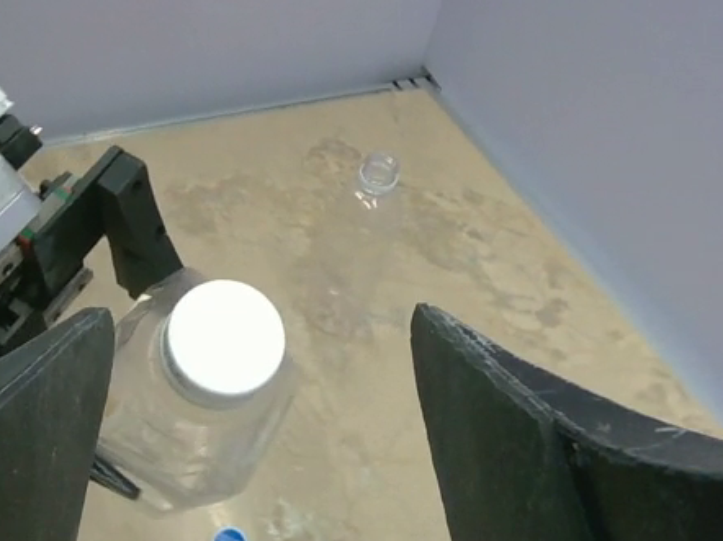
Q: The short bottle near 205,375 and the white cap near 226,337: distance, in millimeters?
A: 14 millimeters
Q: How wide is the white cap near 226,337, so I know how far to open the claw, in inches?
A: 1.5 inches
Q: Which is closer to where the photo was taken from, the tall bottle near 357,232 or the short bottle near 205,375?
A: the short bottle
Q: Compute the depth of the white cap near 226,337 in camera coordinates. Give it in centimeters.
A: 20.3 centimeters
